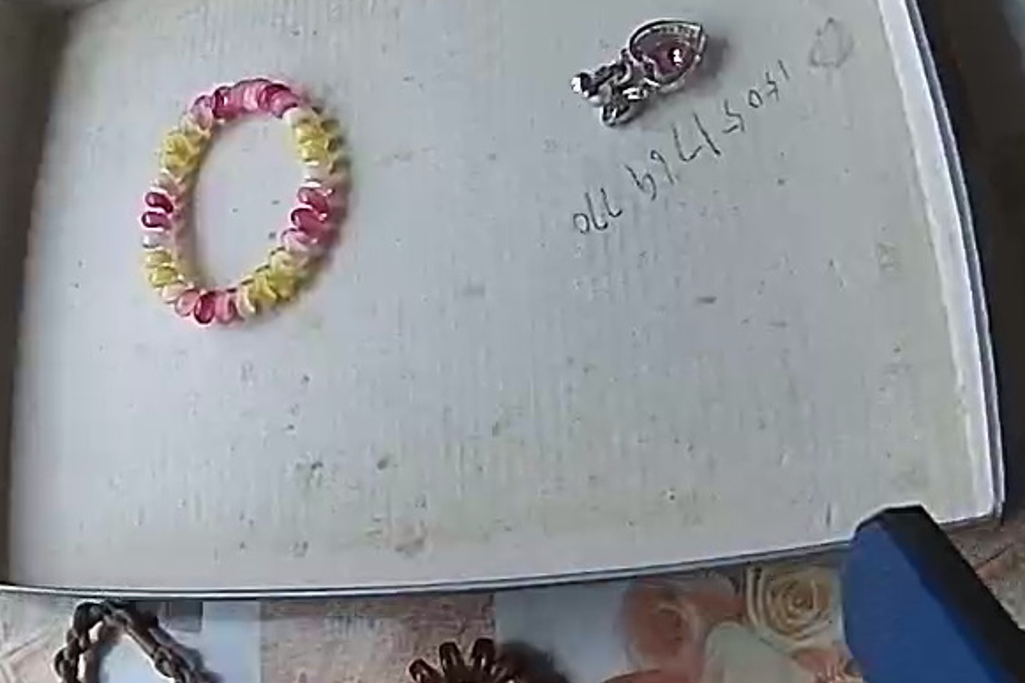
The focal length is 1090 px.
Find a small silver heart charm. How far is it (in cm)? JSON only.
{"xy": [644, 69], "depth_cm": 25.7}
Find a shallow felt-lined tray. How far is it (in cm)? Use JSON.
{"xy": [921, 103], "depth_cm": 21.5}
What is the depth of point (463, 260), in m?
0.268
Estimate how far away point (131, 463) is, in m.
0.296
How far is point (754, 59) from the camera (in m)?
0.251
